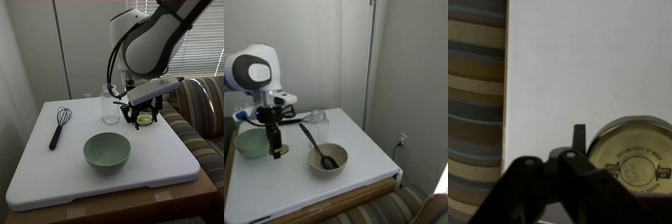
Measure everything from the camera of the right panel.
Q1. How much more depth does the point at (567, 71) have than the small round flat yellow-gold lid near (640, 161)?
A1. Around 10.8 centimetres

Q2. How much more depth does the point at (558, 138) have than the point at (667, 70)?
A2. Around 5.8 centimetres

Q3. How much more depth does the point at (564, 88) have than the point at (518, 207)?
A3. Around 17.2 centimetres

